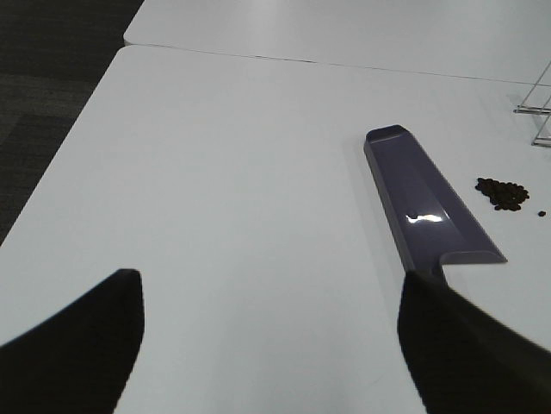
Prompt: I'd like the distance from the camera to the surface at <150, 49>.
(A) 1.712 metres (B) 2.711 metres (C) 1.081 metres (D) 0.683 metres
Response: D

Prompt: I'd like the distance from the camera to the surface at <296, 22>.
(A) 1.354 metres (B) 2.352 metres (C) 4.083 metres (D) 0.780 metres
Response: D

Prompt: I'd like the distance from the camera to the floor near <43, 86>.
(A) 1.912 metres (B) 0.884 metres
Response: A

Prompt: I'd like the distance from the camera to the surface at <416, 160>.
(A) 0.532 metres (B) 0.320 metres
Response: A

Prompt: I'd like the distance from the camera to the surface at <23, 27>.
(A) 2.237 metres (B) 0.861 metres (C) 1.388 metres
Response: A

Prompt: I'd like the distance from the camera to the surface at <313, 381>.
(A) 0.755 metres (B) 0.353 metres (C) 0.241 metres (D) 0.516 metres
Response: B

